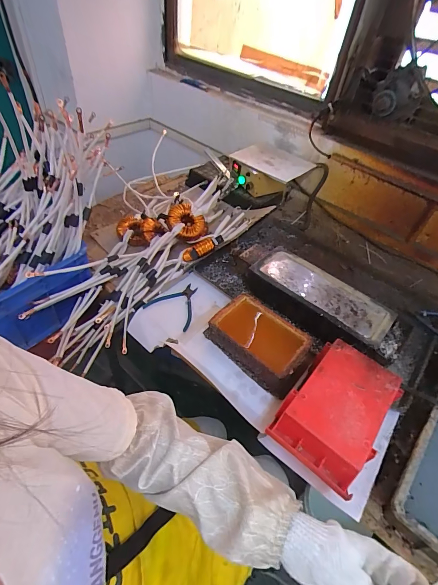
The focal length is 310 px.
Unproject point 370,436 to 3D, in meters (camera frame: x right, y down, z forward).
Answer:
(0.241, 0.228, 0.493)

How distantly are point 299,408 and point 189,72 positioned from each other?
5.063 ft

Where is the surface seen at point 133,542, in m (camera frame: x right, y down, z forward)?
(-0.111, 0.323, 0.402)

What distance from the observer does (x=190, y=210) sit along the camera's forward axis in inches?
36.15

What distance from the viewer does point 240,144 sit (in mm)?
1405

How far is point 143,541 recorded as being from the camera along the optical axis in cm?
41.1

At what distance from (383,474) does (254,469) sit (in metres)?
0.36

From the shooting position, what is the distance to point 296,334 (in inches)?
27.11

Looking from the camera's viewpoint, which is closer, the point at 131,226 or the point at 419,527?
the point at 419,527

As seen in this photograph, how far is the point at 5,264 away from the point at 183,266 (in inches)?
17.04

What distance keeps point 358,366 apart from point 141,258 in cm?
57.3

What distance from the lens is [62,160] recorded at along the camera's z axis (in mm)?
753

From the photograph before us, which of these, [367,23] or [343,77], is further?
[343,77]

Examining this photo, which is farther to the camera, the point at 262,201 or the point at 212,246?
the point at 262,201

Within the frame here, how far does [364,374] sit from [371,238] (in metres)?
0.67

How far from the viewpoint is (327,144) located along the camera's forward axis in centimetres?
106.8

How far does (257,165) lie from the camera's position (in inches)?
42.66

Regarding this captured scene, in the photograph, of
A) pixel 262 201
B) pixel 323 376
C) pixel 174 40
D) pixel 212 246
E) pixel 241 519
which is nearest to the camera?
pixel 241 519

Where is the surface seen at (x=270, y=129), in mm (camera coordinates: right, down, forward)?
(194, -615, 1174)

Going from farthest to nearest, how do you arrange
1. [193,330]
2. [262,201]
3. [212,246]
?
[262,201], [212,246], [193,330]

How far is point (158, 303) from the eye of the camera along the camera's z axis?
0.79 meters

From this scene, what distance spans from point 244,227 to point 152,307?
0.38 m

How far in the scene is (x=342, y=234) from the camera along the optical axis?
109.5 cm
